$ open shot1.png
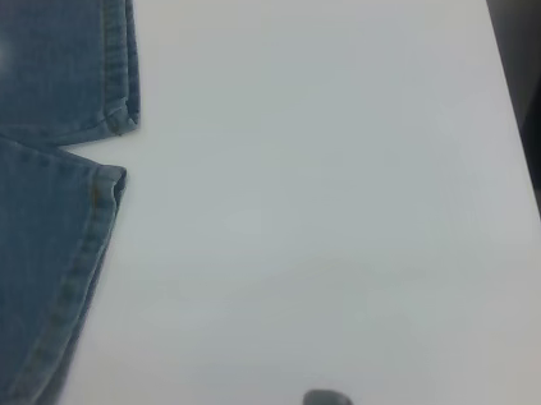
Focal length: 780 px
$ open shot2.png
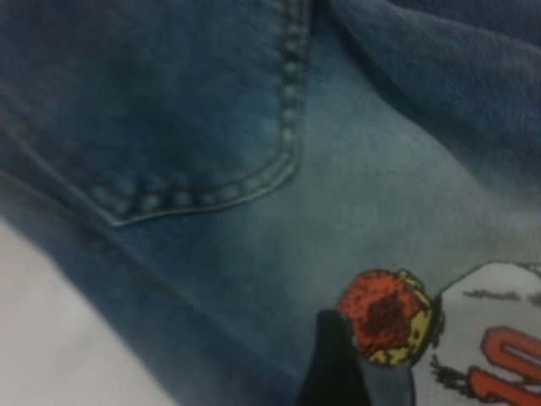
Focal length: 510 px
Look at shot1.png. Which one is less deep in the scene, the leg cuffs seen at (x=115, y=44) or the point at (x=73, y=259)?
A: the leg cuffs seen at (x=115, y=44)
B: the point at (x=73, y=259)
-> B
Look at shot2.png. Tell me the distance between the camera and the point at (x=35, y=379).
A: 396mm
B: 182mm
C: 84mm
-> B
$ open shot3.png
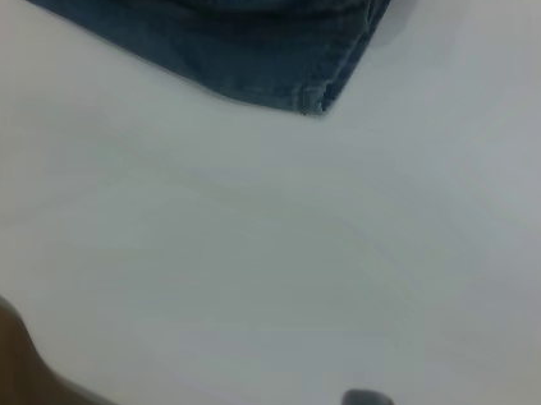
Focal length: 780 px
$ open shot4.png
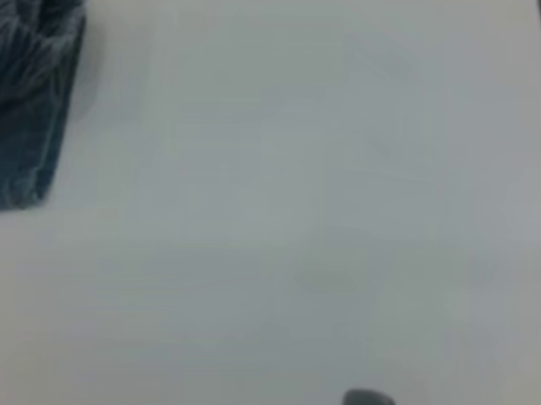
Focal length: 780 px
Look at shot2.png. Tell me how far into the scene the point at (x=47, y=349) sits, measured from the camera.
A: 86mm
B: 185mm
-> B
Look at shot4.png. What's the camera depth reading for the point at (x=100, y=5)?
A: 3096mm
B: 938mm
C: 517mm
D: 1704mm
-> C
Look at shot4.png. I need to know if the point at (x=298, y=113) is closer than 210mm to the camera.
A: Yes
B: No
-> B
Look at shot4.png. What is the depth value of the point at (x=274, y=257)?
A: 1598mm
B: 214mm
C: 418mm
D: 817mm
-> C
